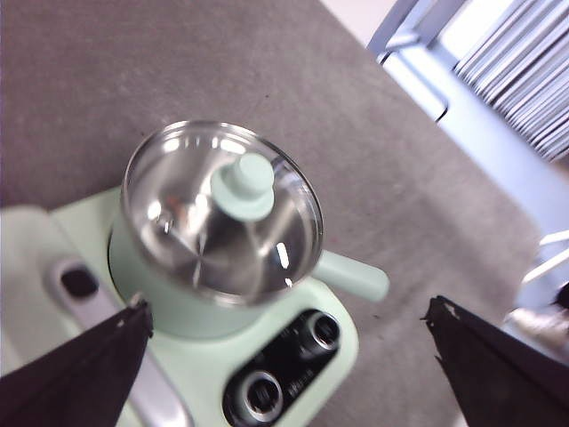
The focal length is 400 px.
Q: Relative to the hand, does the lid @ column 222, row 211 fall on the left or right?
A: That's left.
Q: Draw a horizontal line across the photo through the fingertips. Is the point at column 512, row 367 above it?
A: No.
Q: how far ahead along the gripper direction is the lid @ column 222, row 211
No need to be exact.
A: Roughly 162 mm.
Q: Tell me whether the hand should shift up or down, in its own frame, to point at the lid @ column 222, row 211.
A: It's down.
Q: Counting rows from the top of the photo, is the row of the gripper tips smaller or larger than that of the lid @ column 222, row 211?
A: The row number is larger for the gripper tips.
